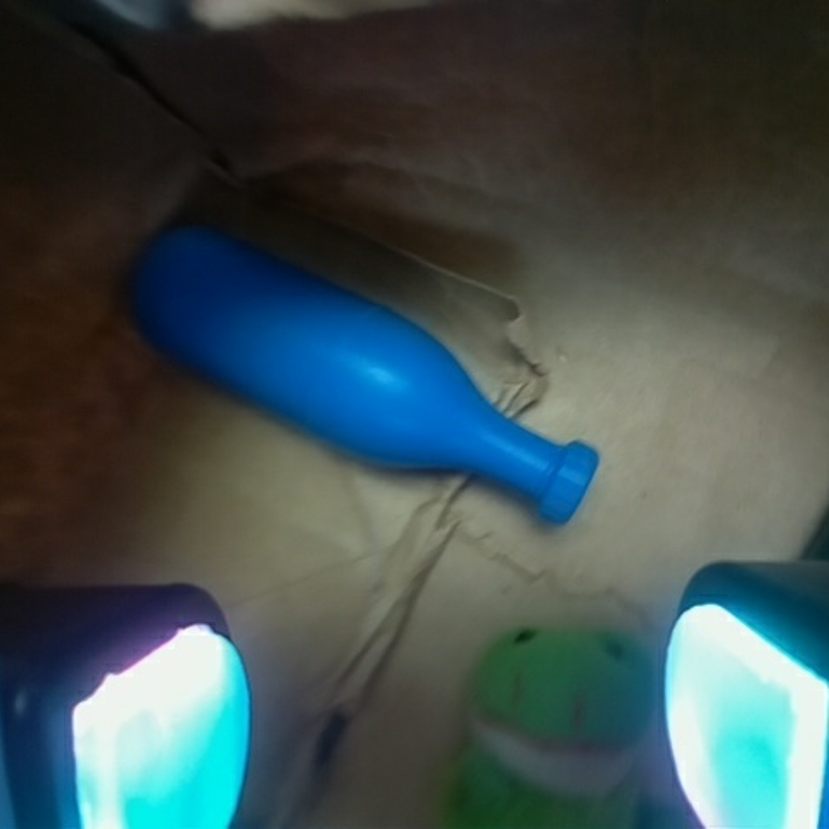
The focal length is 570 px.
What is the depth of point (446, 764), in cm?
13.2
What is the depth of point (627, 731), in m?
0.103
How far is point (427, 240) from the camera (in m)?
0.147
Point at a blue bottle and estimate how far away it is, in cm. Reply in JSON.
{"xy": [306, 349], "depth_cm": 12.3}
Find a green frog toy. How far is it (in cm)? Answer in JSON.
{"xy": [563, 698], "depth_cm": 10.5}
